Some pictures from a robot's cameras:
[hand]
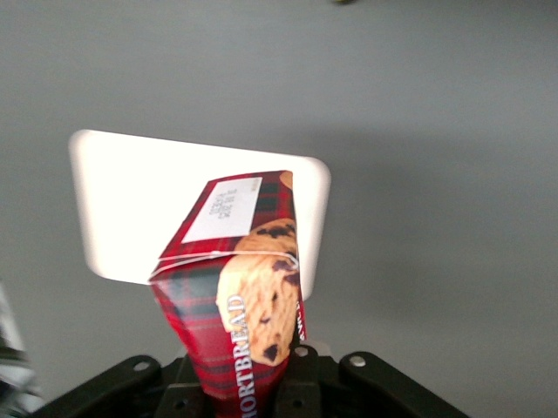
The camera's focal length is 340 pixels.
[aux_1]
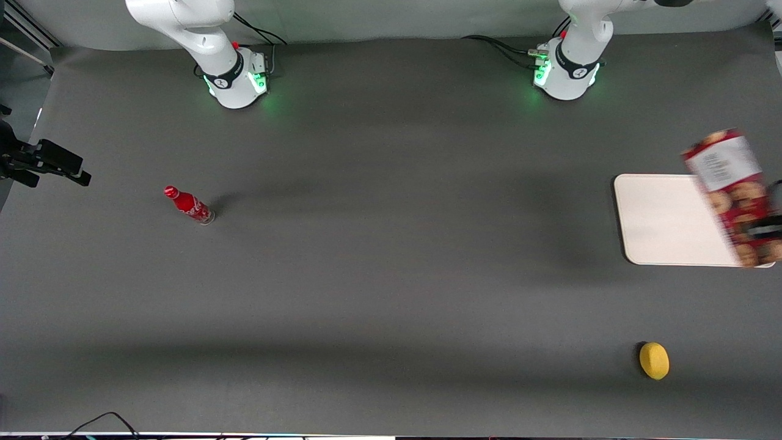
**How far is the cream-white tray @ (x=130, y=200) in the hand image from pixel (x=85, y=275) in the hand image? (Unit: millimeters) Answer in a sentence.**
Between the cream-white tray @ (x=130, y=200) in the hand image and pixel (x=85, y=275) in the hand image, the distance is 156 millimeters.

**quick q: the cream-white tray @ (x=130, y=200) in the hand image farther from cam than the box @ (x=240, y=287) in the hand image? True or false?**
True.

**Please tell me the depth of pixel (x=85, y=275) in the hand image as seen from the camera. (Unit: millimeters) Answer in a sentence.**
From where the picture was taken, pixel (x=85, y=275) in the hand image is about 502 millimeters away.

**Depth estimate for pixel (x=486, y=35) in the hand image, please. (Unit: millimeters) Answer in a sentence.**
Pixel (x=486, y=35) in the hand image has a depth from the camera of 344 millimeters.

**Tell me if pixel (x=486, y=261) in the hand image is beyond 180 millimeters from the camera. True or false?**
True.

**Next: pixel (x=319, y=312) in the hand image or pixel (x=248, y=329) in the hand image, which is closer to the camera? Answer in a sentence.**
Of pixel (x=319, y=312) in the hand image and pixel (x=248, y=329) in the hand image, nearest the camera position is pixel (x=248, y=329) in the hand image.

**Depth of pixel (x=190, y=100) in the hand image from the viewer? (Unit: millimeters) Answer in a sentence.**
Pixel (x=190, y=100) in the hand image appears at a camera distance of 390 millimeters.

